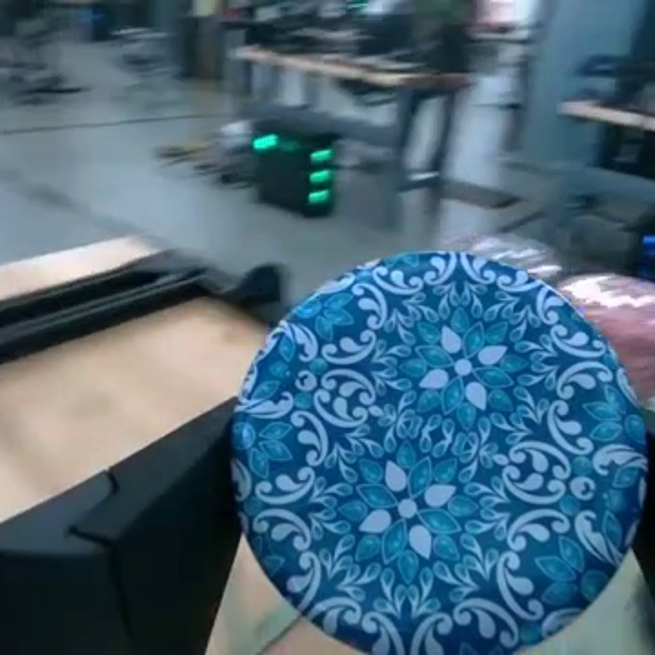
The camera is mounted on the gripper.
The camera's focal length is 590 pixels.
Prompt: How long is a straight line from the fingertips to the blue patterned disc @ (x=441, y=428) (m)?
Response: ~0.022 meters

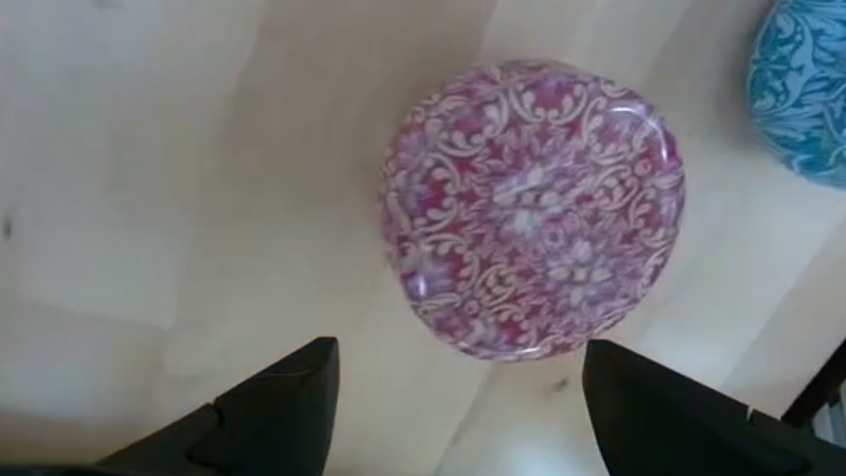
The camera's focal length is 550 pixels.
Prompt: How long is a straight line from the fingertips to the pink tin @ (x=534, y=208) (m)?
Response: ~0.034 meters

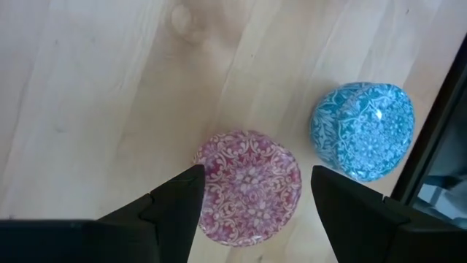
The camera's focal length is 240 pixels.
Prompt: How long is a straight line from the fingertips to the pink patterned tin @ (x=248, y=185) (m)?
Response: ~0.010 meters

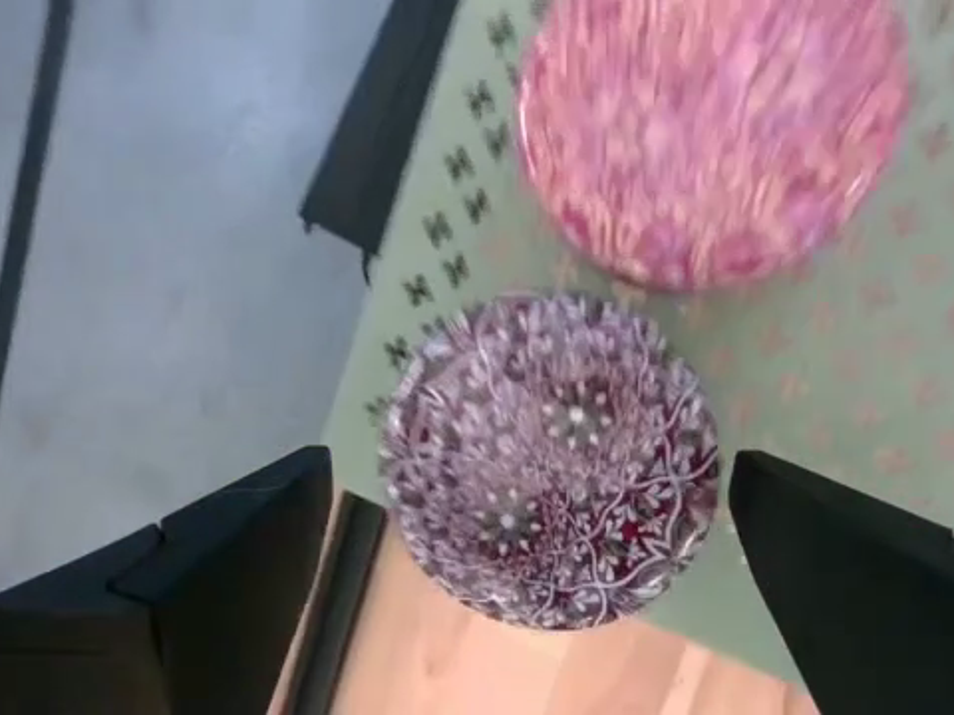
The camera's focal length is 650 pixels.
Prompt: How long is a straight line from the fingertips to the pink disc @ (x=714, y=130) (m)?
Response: ~0.063 meters

